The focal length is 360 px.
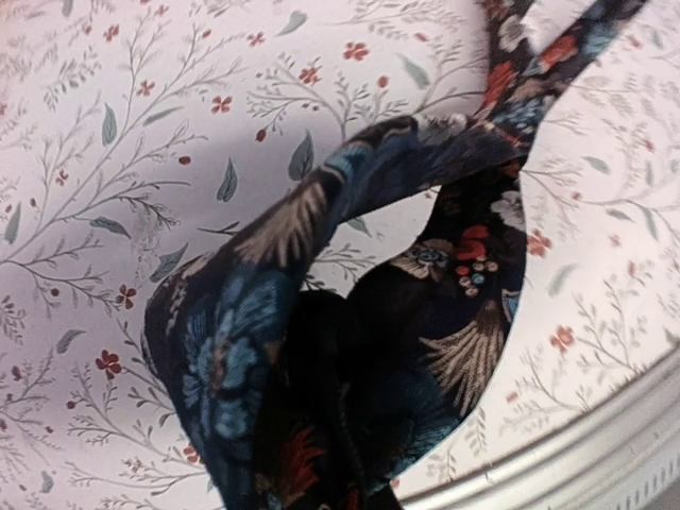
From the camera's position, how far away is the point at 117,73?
0.211 meters

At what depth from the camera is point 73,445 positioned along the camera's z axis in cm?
18.2

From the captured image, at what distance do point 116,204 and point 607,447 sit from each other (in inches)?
14.90

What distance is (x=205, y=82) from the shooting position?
0.688 feet

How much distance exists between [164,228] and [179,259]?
2.1cm

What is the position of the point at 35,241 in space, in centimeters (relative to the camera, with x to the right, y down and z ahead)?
(-21.5, -0.6, 19.7)

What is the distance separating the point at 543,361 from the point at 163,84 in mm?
306

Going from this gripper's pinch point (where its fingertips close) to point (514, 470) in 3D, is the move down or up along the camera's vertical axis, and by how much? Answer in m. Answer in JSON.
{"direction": "down", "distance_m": 0.090}

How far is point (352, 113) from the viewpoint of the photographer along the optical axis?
0.208 metres

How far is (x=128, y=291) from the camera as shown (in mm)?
195

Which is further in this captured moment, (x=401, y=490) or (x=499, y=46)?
(x=499, y=46)

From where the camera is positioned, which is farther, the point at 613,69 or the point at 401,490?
the point at 613,69

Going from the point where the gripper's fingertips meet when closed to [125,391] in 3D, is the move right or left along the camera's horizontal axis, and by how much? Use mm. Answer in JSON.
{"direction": "left", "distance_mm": 131}

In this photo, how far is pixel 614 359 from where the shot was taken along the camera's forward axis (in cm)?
19.3

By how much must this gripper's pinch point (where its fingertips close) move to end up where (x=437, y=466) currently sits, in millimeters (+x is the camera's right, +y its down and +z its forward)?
(60, 78, 92)

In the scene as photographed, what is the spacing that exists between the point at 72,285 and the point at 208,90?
156 millimetres

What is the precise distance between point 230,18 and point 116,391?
0.865 ft

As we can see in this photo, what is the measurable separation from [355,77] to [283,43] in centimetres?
5.6

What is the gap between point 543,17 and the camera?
0.700ft

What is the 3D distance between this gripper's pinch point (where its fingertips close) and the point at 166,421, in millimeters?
148

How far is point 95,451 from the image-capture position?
0.182 metres

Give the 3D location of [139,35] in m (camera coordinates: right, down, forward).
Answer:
(-0.150, -0.163, 0.215)

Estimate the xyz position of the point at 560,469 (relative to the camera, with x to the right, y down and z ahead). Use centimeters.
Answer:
(15.3, 15.0, 18.4)

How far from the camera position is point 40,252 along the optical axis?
196mm

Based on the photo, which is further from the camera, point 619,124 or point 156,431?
point 619,124
